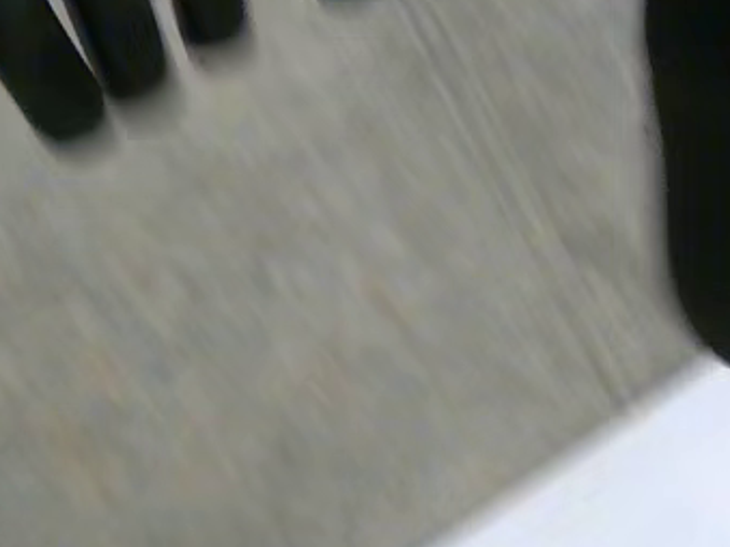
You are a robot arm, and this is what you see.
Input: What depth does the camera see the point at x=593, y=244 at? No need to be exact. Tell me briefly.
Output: About 55 cm.
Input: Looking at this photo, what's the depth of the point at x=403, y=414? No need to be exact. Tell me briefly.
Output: Depth: 52 cm.
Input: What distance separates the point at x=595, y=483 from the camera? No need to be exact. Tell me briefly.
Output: That's 51 cm.
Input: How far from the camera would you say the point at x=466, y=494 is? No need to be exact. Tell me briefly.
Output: It's 53 cm away.
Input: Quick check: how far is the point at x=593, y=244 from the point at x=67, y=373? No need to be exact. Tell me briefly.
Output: About 33 cm.
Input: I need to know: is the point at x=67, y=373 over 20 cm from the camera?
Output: Yes
